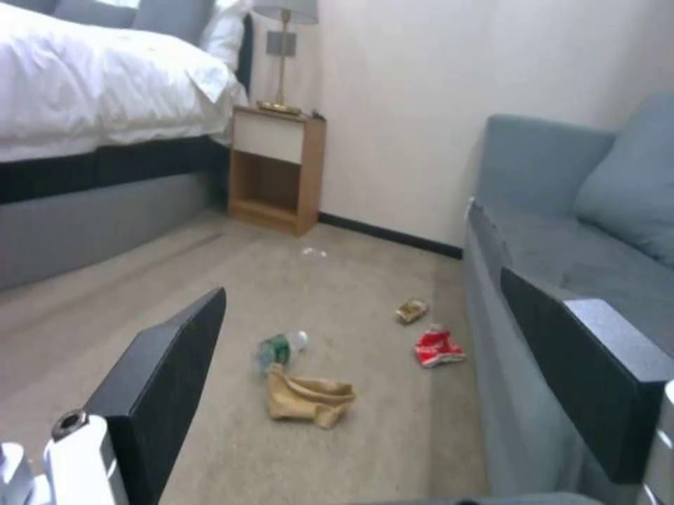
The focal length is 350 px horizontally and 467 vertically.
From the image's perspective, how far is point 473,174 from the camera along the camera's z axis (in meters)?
1.75

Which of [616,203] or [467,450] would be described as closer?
[467,450]

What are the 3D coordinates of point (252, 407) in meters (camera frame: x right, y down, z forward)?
(-0.177, 0.251, 0.717)

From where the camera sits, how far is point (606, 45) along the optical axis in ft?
4.91

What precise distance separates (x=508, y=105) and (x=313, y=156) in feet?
3.17

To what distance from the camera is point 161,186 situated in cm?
140.0

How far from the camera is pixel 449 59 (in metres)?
1.69

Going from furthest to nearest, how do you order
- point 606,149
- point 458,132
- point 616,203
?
point 458,132, point 606,149, point 616,203

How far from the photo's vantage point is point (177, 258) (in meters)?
1.29

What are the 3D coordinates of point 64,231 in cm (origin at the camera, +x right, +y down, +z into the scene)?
(-81.8, -3.5, 102.7)

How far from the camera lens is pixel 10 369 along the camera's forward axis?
693 mm

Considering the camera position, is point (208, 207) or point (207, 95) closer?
point (207, 95)

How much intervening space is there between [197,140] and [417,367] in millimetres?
1280

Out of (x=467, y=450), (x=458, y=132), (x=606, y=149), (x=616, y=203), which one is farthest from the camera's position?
(x=458, y=132)

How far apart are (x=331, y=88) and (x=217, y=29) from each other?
2.058ft

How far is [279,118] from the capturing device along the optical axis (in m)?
1.62

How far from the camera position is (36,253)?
0.96 metres

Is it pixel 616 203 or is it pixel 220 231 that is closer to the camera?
pixel 616 203

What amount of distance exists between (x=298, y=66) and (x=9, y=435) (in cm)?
168.6

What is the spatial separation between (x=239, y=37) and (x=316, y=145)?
615mm

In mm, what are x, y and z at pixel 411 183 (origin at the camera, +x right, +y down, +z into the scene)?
(398, -257, 1845)

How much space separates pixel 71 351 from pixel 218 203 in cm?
129.0

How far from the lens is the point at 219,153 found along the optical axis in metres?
1.87
